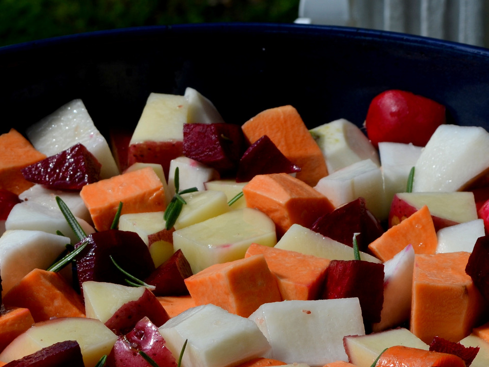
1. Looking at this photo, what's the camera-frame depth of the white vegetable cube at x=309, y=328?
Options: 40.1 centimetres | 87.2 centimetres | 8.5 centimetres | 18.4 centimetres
40.1 centimetres
